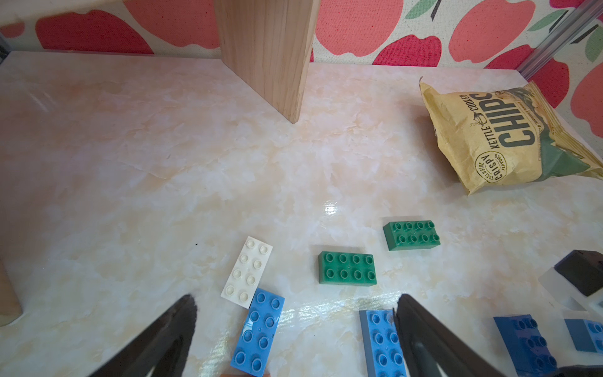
> Wiping the photo from its right edge toward its left edge, which gets reached sooner, the blue brick at pixel <380, 334> or the mid-blue brick at pixel <250, 359>?
the blue brick
> Pulling a string tight with the blue brick at pixel <380, 334> as the anchor and the mid-blue brick at pixel <250, 359> as the far end, which way does it stretch in the image, right or left?
left
